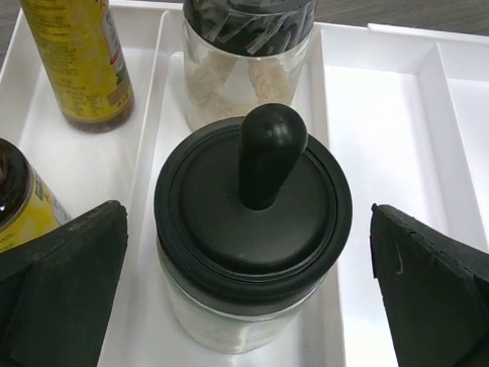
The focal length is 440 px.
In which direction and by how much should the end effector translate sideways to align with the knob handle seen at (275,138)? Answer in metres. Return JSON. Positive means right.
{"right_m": 0.007}

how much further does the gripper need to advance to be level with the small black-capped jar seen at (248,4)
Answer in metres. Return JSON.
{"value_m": 0.082}

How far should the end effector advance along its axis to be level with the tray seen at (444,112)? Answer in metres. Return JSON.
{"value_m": 0.120}

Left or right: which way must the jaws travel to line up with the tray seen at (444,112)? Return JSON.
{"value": "right"}

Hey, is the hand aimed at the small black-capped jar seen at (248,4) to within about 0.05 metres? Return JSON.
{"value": true}

